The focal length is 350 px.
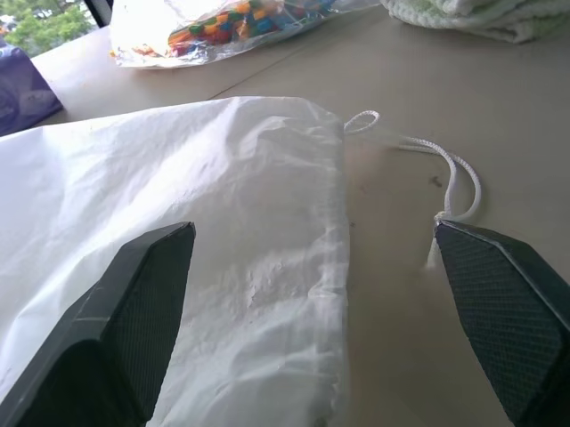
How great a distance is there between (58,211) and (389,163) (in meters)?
0.171

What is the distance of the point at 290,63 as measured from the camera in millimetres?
336

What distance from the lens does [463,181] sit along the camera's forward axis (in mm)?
181

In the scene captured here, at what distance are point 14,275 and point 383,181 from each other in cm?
18.1

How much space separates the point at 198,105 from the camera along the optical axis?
183mm

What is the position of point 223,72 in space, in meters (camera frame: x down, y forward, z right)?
(-0.144, 0.351, -0.060)

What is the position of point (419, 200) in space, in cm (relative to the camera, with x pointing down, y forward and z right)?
(-0.8, 17.7, 6.8)

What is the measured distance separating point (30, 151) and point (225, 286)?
0.156m

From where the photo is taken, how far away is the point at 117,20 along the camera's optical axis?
1.188 feet

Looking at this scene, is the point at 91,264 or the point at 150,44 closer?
the point at 91,264

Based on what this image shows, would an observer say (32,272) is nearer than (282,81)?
Yes

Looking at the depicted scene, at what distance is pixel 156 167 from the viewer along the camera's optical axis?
0.541ft

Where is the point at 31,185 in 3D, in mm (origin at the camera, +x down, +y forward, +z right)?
(-16, 181, -130)

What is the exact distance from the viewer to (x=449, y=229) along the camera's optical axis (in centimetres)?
9.6

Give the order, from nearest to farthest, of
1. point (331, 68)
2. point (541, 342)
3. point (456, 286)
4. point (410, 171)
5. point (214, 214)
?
point (541, 342) < point (456, 286) < point (214, 214) < point (410, 171) < point (331, 68)

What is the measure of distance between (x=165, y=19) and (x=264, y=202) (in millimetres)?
290

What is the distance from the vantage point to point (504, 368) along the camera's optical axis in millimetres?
71

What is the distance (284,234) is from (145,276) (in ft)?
0.228

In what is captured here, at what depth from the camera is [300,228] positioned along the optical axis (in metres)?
0.134

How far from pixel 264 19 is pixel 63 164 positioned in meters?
0.240

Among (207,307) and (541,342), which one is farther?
(207,307)

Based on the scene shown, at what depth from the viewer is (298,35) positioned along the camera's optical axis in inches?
14.80

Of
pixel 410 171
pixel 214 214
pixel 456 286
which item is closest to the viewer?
pixel 456 286
